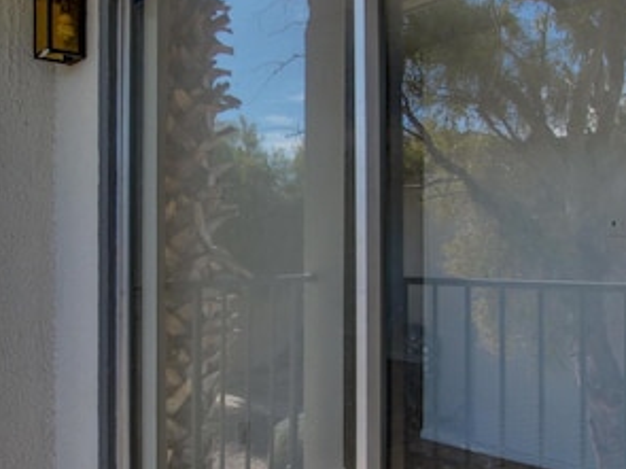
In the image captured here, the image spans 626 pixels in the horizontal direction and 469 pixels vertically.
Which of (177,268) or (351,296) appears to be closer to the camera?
(351,296)

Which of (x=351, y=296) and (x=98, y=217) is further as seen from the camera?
(x=98, y=217)

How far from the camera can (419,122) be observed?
6.27 feet

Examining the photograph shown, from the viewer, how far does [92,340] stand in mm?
2185

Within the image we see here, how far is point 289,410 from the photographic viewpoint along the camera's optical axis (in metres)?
1.79

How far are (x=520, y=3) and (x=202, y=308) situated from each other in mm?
1733

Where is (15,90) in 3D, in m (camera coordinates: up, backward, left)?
(0.53, -2.27, 1.09)

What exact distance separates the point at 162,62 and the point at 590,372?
2.10 meters

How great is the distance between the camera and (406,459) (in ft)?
4.95

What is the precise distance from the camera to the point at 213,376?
1.96m

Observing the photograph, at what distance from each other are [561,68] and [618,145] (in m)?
0.38

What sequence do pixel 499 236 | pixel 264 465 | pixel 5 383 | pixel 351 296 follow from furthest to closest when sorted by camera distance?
pixel 499 236
pixel 5 383
pixel 264 465
pixel 351 296

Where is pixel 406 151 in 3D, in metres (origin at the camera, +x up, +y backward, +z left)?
(0.19, -1.60, -0.21)

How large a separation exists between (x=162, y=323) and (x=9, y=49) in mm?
1158

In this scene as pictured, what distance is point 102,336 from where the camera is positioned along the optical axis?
210cm

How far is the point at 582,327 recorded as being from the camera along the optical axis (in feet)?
9.46

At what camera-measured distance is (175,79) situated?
6.82 ft

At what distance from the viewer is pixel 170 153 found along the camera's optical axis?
2072 millimetres

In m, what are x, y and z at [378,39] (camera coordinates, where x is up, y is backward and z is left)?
(0.42, -1.46, -0.13)

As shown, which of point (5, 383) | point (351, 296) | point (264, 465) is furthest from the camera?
point (5, 383)

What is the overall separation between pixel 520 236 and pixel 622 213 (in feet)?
1.25

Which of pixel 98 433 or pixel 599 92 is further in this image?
pixel 599 92

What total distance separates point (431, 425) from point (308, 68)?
981 millimetres
